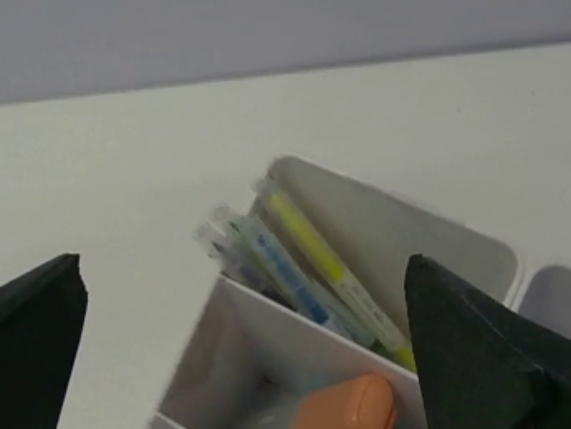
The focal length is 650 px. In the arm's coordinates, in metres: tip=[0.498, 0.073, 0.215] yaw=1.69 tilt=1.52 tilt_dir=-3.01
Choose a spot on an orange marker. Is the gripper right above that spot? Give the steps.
Orange marker: at (350, 416)
Where the gripper would land: (301, 427)
Error right in the image ≈ 0.020 m
Error up in the image ≈ -0.004 m
Image right, in the arm's axes = (cos(yaw), sin(yaw)) = (cos(1.69), sin(1.69)) = (-0.119, 0.993)
Image up, in the arm's axes = (-sin(yaw), cos(yaw)) = (-0.993, -0.119)
Move = error right * image right + error up * image up = 0.020 * (-0.119, 0.993) + (-0.004) * (-0.993, -0.119) = (0.002, 0.020) m
Target = tip + move = (0.498, 0.073) + (0.002, 0.020) = (0.500, 0.093) m
Distance to move = sqrt(0.002^2 + 0.020^2) = 0.02010 m
Lined up (within 0.02 m)? 0.02010 >= 0.02, so no
